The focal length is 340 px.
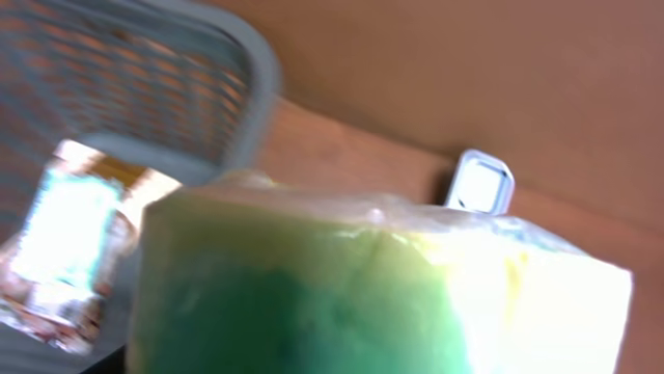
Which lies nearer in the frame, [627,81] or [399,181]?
[627,81]

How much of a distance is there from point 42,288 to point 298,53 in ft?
1.400

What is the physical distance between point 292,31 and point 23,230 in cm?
41.3

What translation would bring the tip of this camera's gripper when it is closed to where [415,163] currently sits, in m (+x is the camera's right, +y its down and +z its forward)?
(0.150, -0.078, 0.516)

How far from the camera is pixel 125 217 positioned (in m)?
0.413

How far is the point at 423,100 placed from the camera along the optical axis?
20.38 inches

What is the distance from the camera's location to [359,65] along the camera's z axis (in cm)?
48.7

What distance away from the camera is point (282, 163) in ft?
1.813

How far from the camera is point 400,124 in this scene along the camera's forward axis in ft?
1.913

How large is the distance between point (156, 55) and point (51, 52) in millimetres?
121

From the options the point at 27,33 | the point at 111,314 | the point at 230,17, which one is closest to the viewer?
the point at 230,17

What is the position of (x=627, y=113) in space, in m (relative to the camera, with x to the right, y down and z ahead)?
(0.393, -0.099, 0.446)

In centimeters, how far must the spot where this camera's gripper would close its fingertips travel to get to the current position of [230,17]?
26.2

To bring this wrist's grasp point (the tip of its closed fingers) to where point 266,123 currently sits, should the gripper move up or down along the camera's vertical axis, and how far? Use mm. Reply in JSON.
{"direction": "up", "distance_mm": 83}

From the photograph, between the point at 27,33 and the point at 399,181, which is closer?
the point at 27,33

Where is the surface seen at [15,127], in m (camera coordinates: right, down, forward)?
(-0.351, -0.067, 0.369)

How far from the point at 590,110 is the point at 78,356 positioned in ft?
2.339

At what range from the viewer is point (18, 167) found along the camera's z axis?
38.5 centimetres

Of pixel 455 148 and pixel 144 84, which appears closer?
pixel 144 84

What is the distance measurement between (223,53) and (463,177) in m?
0.392

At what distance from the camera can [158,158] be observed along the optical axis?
1.568 feet

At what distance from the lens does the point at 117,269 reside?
0.415 metres

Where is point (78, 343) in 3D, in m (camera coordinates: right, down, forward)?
(-0.286, 0.174, 0.374)

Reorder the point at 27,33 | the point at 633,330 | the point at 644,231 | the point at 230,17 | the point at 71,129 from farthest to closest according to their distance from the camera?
the point at 644,231
the point at 633,330
the point at 71,129
the point at 27,33
the point at 230,17

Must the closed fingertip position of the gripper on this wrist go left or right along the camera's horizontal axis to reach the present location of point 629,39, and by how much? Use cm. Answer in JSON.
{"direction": "right", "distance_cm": 31.9}

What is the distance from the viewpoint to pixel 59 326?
1.207 ft

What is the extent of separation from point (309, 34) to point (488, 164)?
1.100 feet
